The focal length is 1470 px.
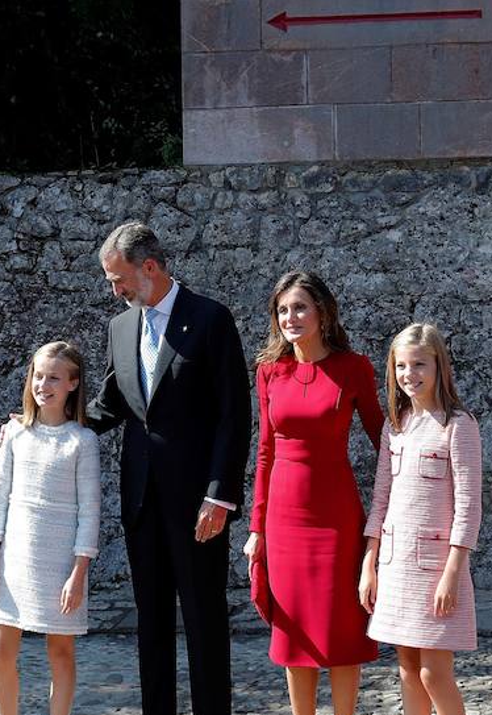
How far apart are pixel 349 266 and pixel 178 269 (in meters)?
0.91

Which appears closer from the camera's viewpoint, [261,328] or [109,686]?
[109,686]

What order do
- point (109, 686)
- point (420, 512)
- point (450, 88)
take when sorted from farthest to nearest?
point (450, 88) > point (109, 686) > point (420, 512)

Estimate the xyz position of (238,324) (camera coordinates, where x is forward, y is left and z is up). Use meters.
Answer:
(7.65, 0.04, 0.17)

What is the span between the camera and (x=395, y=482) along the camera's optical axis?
429 centimetres

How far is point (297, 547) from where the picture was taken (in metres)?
4.41

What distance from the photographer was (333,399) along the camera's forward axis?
4.42 meters

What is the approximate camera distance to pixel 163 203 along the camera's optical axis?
25.4 feet

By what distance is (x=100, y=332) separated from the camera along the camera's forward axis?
7.79 metres

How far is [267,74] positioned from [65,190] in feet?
4.11

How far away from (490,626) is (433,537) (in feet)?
8.38

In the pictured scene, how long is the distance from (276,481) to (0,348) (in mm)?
3668

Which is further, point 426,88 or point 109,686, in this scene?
point 426,88

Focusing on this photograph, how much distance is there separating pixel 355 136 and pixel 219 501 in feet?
11.4

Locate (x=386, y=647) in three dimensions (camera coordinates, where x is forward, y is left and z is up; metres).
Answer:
(6.62, -0.62, -1.28)

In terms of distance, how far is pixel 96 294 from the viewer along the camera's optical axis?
7.80 metres

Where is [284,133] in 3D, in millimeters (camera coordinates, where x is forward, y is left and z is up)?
(7613, -203, 1168)

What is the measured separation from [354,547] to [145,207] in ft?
12.1

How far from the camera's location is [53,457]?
4634 mm

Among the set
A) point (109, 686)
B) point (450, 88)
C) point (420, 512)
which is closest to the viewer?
point (420, 512)

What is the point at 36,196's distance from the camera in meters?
7.86

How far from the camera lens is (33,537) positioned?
15.0 feet
